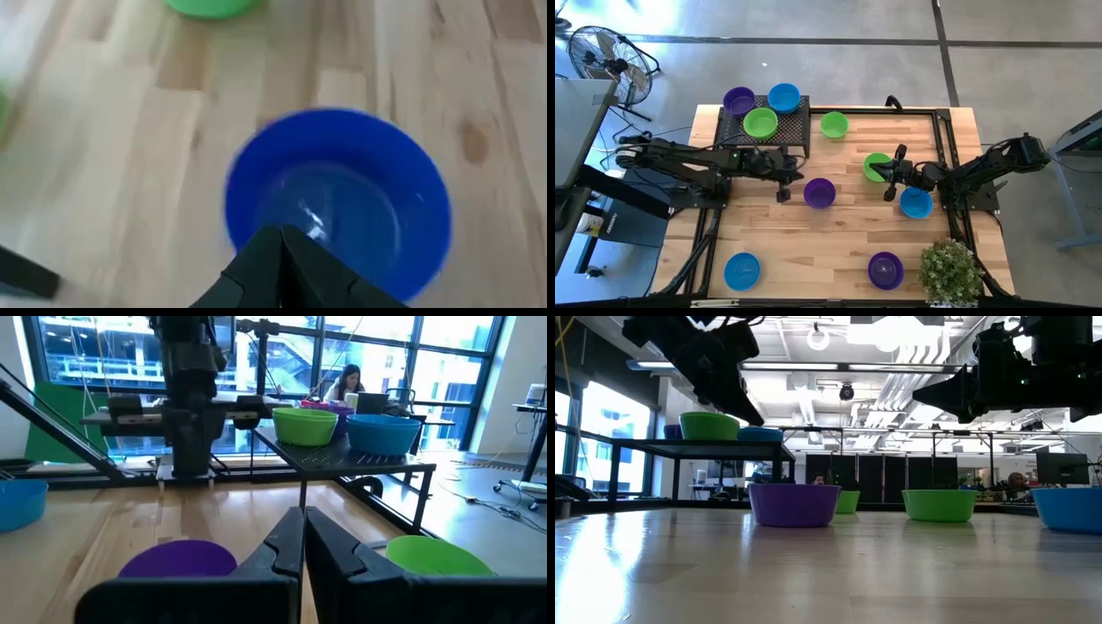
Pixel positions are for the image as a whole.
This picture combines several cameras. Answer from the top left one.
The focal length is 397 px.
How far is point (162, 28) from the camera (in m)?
0.345
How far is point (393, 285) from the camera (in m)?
0.225
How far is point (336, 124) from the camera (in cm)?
25.0
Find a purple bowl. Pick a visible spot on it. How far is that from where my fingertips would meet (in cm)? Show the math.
Where the fingertips would meet: pixel (284, 246), depth ~ 11.0 cm
Purple bowl: pixel (336, 209), depth ~ 26.0 cm
Forward = object depth - fingertip depth = 26.0 - 11.0 = 15.0 cm
Right of the fingertips ~ 4.8 cm
Down from the fingertips ~ 0.2 cm
Straight-line distance = sqrt(forward**2 + right**2 + down**2) = sqrt(15.0**2 + 4.8**2 + 0.2**2) = 15.8 cm
